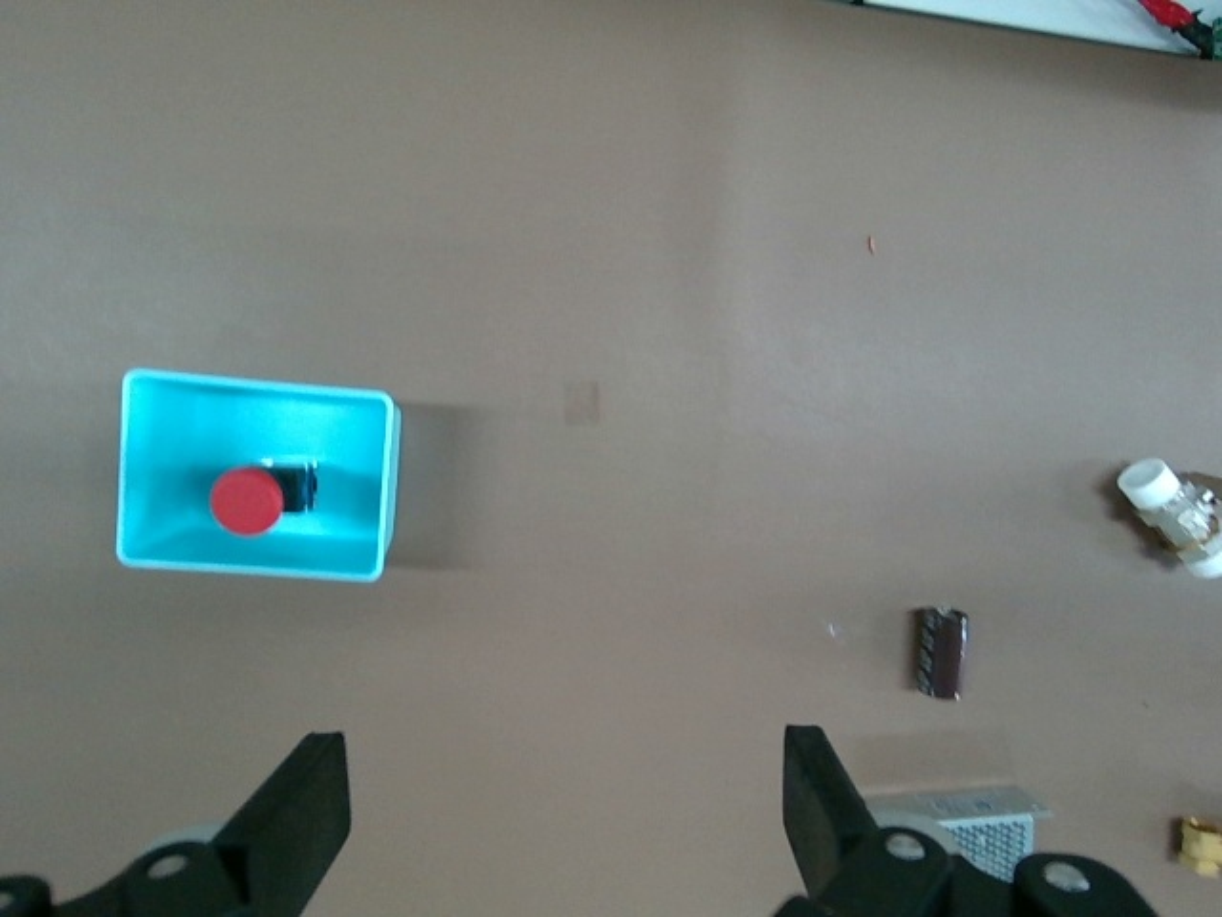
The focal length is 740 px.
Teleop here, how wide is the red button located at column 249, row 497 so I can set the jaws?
3.9 cm
